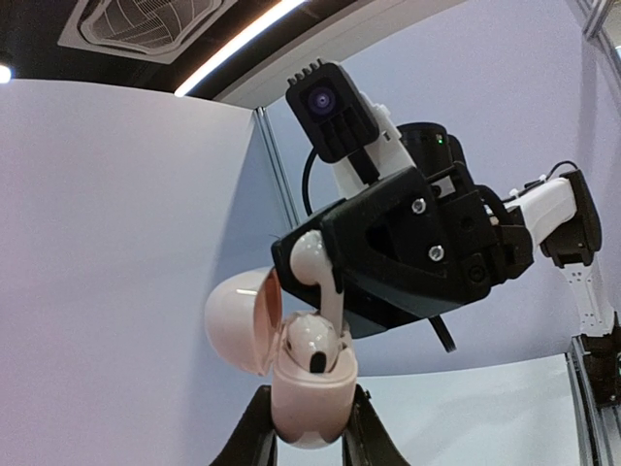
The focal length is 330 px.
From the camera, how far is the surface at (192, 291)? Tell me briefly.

Maybe 71.1 centimetres.

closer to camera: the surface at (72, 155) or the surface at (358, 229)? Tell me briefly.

The surface at (358, 229) is in front.

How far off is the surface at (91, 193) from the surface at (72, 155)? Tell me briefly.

They're about 9.0 centimetres apart.

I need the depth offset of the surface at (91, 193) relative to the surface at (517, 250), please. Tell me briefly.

33.6 centimetres, approximately.

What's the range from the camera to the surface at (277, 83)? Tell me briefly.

Roughly 266.4 centimetres.

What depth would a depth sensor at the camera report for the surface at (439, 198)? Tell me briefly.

That's 15.6 centimetres.

